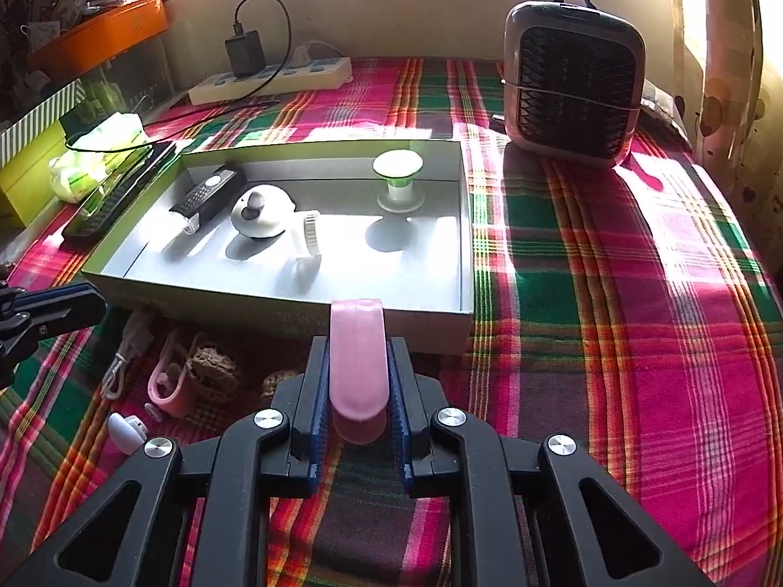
The power strip at [325, 73] doesn't move. Which direction in the frame, up or down, does the pink clip at [358, 336] have to travel to reach it?
up
Across the image, toward the small heater at [574, 62], which way does the power strip at [325, 73] need to go? Left or right?
right
Could you check if the box at [214, 275] is to the left or right of the small heater at [574, 62] in this image?
left
Is the pink clip at [358, 336] too wide to fit between the fingers when they open to 3 centimetres?
no
To be at the small heater at [574, 62], must the power strip at [325, 73] go farther from the camera or closer to it?
closer
Hey, how would you shift the box at [214, 275] so it ends up where the pink clip at [358, 336] is? Use the camera's left/right, up/down and forward/back.
9.3 centimetres to the right, 1.3 centimetres down, 11.4 centimetres back
which way does the box at [214, 275] move in the image to get to the small heater at [574, 62], up or down?
up
